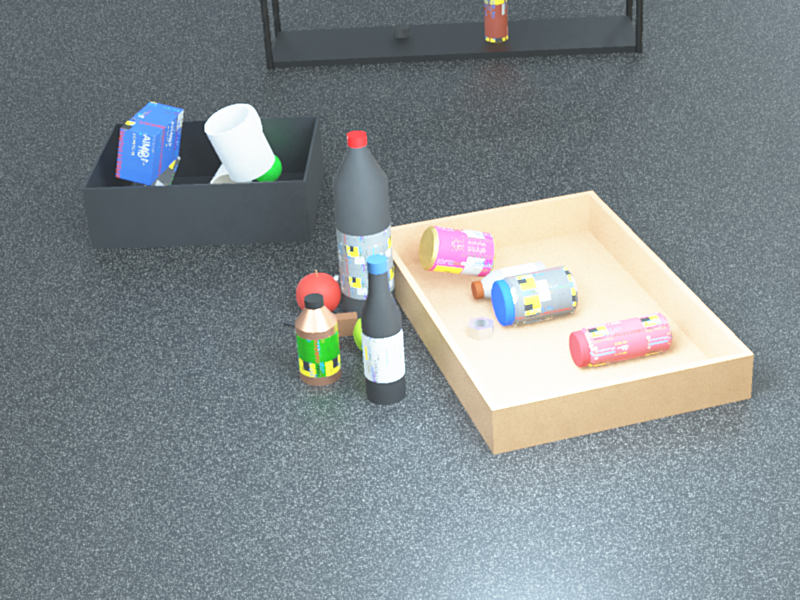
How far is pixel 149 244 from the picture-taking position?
9.333 feet

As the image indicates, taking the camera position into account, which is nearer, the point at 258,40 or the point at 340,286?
the point at 340,286

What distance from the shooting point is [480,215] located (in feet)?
8.931

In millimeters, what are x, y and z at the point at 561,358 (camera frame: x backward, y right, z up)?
(-2427, 249, -90)

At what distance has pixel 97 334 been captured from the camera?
2.579m

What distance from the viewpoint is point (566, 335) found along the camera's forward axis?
2487 millimetres

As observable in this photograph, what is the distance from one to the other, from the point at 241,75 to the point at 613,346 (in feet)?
4.950

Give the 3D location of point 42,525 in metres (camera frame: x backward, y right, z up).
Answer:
(-2.131, -0.485, -0.306)

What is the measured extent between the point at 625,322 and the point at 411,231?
0.470 m

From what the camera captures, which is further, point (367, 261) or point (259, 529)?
point (367, 261)

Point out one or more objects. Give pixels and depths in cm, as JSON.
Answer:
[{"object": "jar", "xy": [620, 340], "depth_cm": 237.4}, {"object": "nut", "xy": [480, 328], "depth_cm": 248.1}]

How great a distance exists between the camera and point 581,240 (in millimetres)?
2770

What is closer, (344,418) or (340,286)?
(344,418)

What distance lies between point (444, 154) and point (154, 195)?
63.4cm

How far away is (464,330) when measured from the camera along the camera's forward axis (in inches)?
99.16

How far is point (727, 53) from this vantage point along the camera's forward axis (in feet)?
11.597

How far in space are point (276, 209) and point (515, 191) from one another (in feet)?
1.543

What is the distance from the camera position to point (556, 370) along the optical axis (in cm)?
239.8
